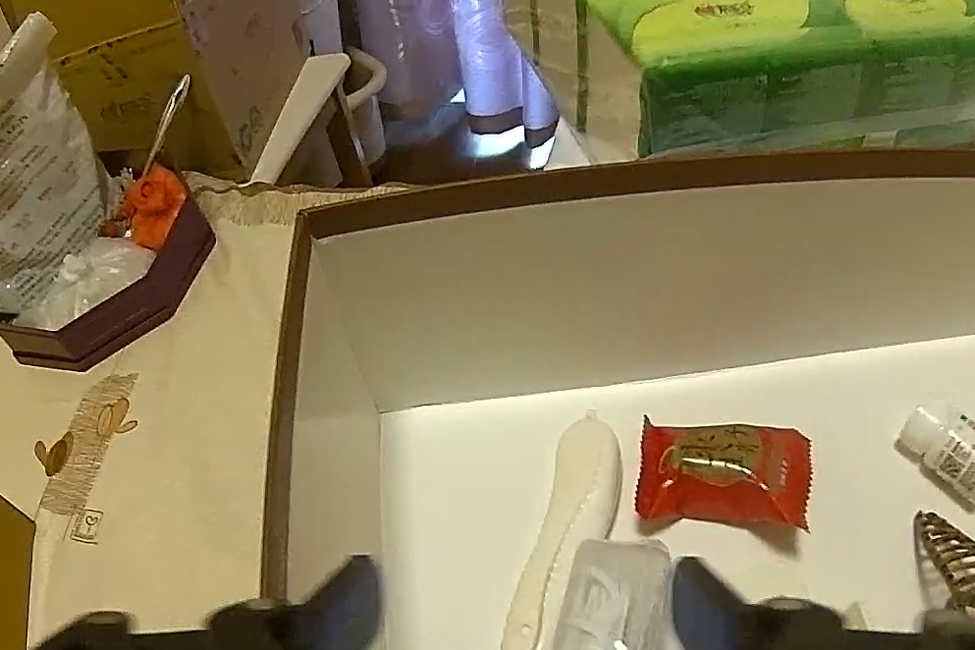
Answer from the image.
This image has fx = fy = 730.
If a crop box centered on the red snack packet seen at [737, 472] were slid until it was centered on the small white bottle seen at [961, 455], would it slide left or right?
right
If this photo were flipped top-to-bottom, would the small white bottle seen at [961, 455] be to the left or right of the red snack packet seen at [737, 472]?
right
